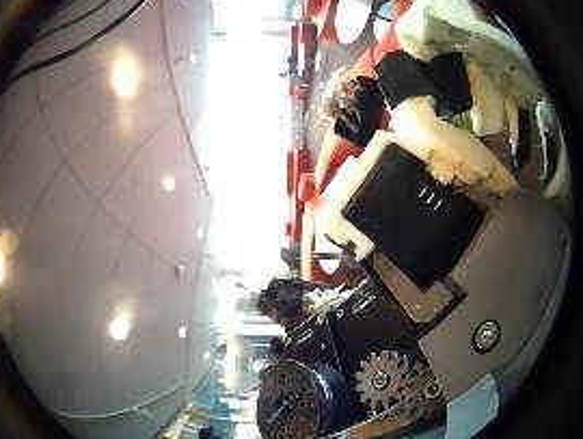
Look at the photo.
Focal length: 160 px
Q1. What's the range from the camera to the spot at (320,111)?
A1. Depth: 100.9 cm.

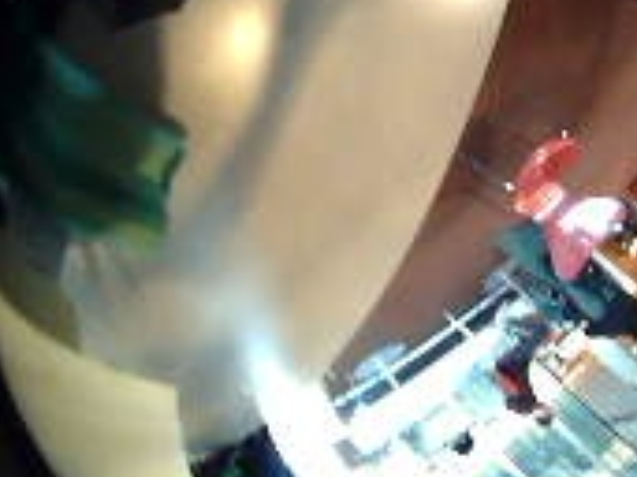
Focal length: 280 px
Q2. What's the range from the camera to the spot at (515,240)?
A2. Depth: 193.8 cm.

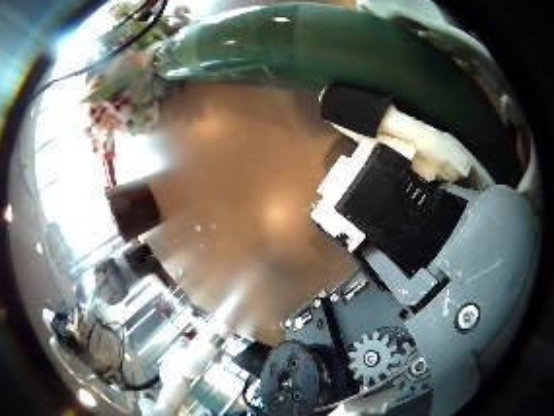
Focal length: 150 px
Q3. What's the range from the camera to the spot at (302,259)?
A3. Depth: 12.8 cm.

